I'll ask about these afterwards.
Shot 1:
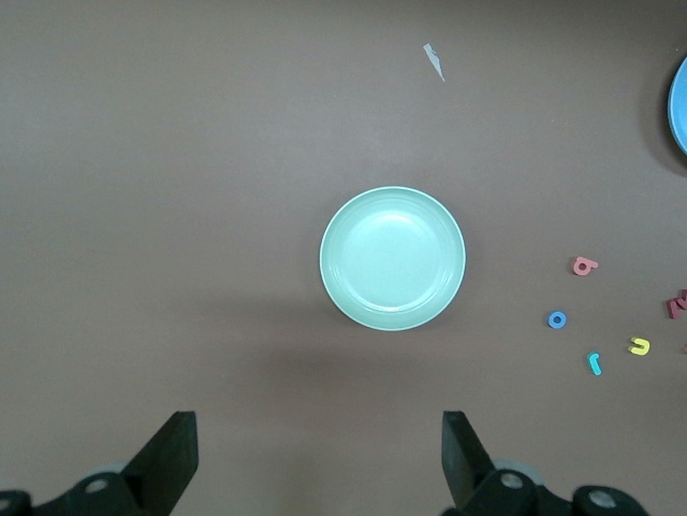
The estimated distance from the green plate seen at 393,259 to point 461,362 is eighteen centimetres.
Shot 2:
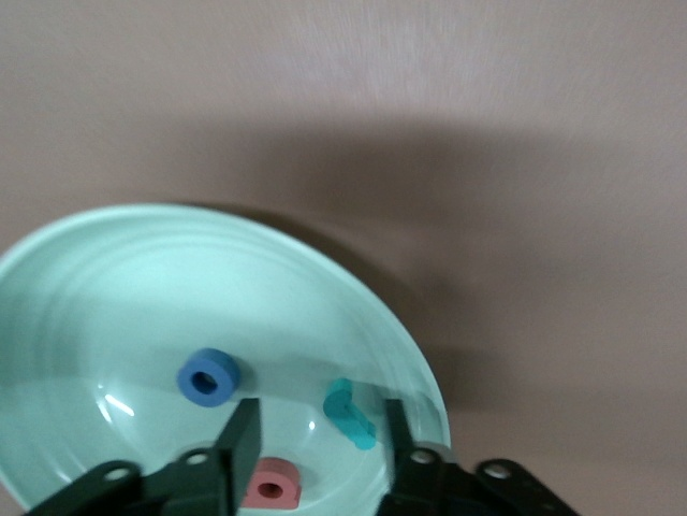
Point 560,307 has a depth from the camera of sixteen centimetres.
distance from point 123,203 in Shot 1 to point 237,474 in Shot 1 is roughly forty-three centimetres
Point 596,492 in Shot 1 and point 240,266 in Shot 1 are fifty-four centimetres apart.
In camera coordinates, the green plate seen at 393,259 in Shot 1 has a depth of fifty-eight centimetres.
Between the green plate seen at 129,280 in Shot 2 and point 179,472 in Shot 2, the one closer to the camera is point 179,472 in Shot 2.
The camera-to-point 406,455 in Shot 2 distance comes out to twelve centimetres.
